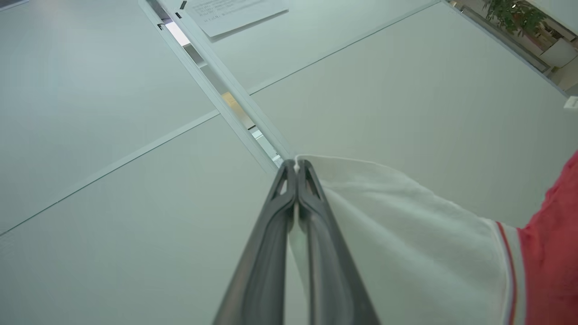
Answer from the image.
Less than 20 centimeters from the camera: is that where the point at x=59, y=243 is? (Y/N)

N.

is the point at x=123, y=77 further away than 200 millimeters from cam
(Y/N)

Y.

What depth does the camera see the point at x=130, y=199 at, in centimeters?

Depth: 45.7 centimeters.

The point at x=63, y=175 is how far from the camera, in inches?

I'd estimate 18.3 inches.

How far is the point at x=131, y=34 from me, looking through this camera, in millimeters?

The depth is 620 millimeters.

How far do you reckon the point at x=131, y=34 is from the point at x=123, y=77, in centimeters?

I'd say 15.1 centimeters.

